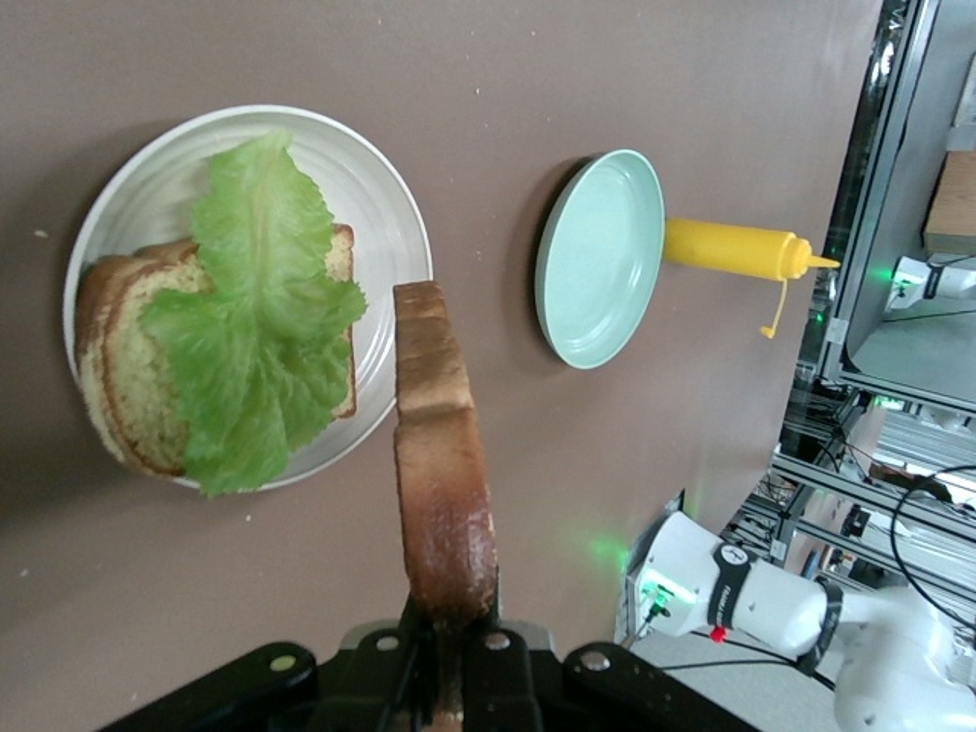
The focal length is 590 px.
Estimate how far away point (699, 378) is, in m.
0.932
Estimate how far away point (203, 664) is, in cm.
36.7
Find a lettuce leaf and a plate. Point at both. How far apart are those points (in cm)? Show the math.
Lettuce leaf: pixel (255, 349), depth: about 29.1 cm
Plate: pixel (598, 266), depth: about 58.2 cm
Difference in the image plane: about 24.0 cm
Depth difference = 58.2 - 29.1 = 29.1 cm
Straight-line distance = sqrt(difference in the image plane^2 + depth difference^2) = sqrt(24.0^2 + 29.1^2) = 37.7 cm
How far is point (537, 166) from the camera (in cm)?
47.9
